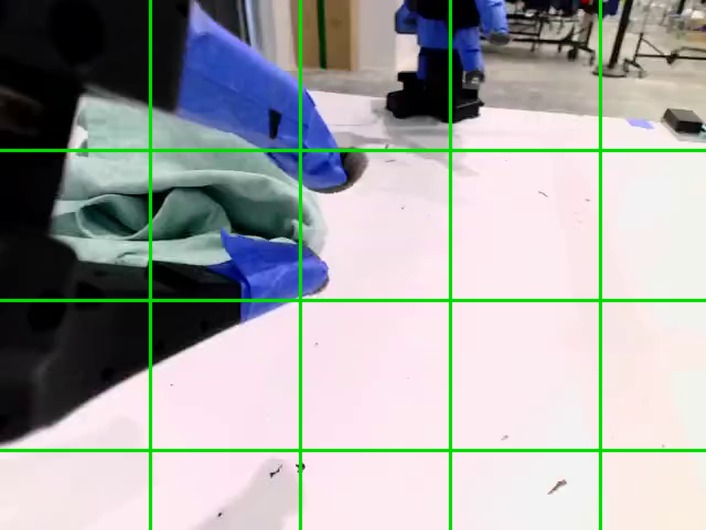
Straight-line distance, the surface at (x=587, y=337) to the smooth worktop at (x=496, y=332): 2 centimeters.
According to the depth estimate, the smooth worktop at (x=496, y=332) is 12 centimeters from the camera.
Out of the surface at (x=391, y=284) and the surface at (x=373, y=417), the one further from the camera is the surface at (x=391, y=284).
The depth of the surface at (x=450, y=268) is 14 centimeters.
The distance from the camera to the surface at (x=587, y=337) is 11 centimeters.
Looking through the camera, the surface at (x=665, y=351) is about 11 centimeters away.
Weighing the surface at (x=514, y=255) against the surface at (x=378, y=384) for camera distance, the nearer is the surface at (x=378, y=384).
